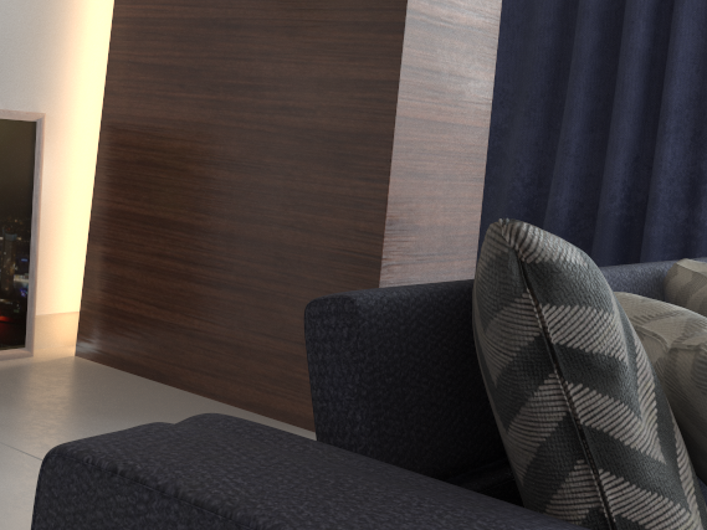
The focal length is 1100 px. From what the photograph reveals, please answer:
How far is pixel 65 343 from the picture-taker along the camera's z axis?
339 centimetres

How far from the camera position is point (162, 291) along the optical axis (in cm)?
306

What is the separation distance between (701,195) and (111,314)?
2.02 metres

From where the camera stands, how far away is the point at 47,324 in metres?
3.33

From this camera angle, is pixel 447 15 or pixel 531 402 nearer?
pixel 531 402

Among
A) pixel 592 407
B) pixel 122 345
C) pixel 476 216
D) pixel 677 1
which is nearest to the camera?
pixel 592 407

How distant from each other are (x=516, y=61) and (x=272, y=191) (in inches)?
68.3

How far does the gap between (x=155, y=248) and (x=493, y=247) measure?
7.97 ft

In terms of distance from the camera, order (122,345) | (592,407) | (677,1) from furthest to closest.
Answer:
1. (677,1)
2. (122,345)
3. (592,407)

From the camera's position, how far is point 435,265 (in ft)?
9.29

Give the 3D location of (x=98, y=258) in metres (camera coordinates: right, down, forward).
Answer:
(-0.74, -0.02, 3.21)

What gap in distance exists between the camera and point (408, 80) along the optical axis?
2606mm

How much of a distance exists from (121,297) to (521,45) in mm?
1915

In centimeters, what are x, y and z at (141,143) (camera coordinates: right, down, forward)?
(-61, -34, 310)

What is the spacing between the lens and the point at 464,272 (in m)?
2.95

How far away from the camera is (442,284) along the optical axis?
3.35 feet

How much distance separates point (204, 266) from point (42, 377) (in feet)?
1.71

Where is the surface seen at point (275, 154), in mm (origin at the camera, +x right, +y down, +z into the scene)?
(-201, -282, 2811)

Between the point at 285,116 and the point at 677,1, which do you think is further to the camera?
the point at 677,1

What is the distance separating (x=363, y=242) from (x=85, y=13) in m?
1.23

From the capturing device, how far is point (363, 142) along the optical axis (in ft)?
8.68

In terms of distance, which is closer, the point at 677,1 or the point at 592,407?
the point at 592,407

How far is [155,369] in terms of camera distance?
10.1ft
